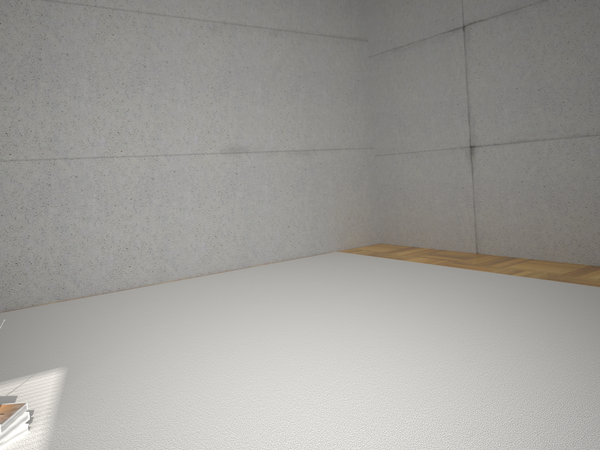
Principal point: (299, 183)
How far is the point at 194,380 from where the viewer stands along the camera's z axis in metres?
2.42

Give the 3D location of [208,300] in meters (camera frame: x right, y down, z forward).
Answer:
(-0.71, 0.90, 3.99)

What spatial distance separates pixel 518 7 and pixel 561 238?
213 centimetres

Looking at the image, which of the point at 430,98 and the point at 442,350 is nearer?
the point at 442,350

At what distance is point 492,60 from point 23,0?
4190mm

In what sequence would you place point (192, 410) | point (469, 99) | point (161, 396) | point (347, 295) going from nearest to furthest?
1. point (192, 410)
2. point (161, 396)
3. point (347, 295)
4. point (469, 99)

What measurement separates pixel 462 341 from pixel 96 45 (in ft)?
12.4

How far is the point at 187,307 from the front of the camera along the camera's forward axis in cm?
382

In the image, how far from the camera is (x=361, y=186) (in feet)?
20.6

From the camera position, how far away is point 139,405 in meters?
2.19

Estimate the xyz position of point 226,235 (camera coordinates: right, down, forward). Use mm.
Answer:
(-740, 520, 5211)

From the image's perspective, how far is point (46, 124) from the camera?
428 cm

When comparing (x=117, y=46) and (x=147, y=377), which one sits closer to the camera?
(x=147, y=377)

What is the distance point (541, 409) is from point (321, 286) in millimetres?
2429

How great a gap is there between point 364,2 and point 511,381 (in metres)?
5.18

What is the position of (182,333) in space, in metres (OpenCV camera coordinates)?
(-0.72, 0.92, 3.19)

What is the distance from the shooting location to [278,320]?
3.34m

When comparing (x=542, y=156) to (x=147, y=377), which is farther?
(x=542, y=156)

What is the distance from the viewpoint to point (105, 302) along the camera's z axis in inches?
165

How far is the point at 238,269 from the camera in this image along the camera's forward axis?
17.3ft

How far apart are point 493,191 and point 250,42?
2.90m

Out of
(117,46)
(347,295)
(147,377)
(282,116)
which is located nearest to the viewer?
(147,377)

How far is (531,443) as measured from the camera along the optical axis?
1701 mm
